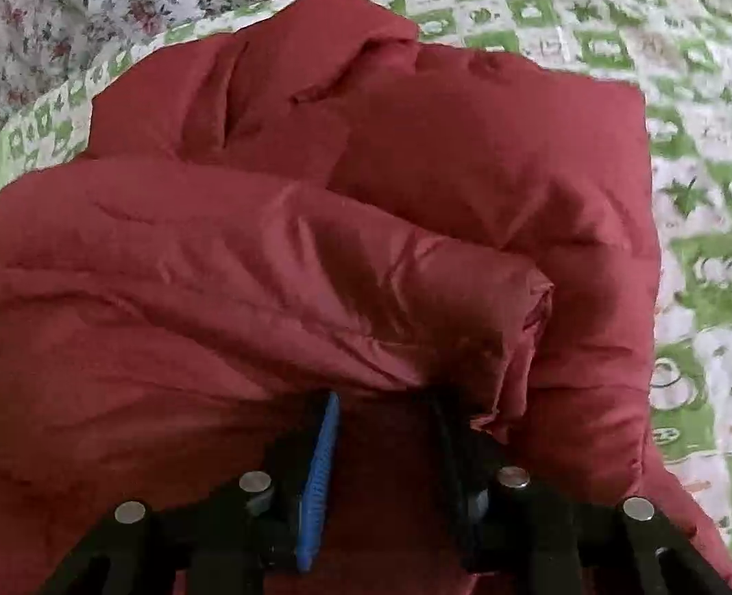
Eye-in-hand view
Of the surface at column 71, row 17 and the surface at column 614, row 226, the more distant from the viewpoint is the surface at column 71, row 17.
The estimated depth of the surface at column 652, row 301 from the camera is 10.4cm.
The actual distance between the surface at column 460, row 246 and the surface at column 46, row 464 is close to 15.4cm.
The distance between the camera and the surface at column 134, row 262 comes out to 12.4cm.
From the viewpoint of this photo, the surface at column 460, row 246 is 10.9cm away.
